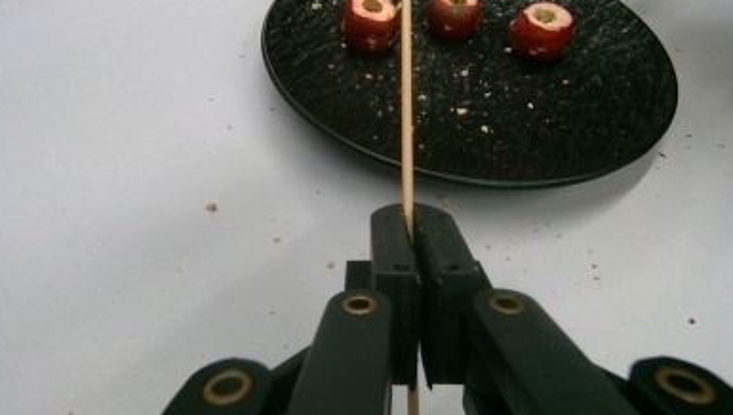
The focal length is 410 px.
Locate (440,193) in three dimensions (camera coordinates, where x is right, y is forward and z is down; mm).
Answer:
(32, 181, -6)

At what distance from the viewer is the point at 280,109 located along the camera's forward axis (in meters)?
0.208

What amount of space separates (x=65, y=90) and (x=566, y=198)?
0.250 m

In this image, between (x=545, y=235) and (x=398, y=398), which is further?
(x=545, y=235)

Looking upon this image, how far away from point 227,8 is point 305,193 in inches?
6.19

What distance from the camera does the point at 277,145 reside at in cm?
19.3

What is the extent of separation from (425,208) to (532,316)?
0.044 meters

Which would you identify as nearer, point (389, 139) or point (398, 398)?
point (398, 398)

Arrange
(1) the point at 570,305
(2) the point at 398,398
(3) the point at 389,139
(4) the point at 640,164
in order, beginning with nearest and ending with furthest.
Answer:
(2) the point at 398,398
(1) the point at 570,305
(3) the point at 389,139
(4) the point at 640,164

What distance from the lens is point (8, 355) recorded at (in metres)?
0.133

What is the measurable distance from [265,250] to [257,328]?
31 mm

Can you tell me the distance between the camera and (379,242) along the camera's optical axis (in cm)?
9.0

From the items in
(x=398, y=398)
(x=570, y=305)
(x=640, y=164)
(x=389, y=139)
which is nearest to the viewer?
(x=398, y=398)

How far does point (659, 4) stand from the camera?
0.953 feet

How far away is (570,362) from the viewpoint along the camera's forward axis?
0.056m

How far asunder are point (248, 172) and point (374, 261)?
0.383 feet

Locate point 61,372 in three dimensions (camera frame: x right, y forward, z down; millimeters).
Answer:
(-98, 130, 53)

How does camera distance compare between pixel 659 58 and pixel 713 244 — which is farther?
pixel 659 58

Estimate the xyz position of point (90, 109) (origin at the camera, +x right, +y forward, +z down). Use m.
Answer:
(-0.136, 0.202, -0.048)

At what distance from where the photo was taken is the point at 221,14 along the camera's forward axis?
10.08 inches

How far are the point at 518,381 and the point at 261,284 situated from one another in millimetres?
114

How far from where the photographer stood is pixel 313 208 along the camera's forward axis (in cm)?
17.3

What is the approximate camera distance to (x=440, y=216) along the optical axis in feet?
0.327
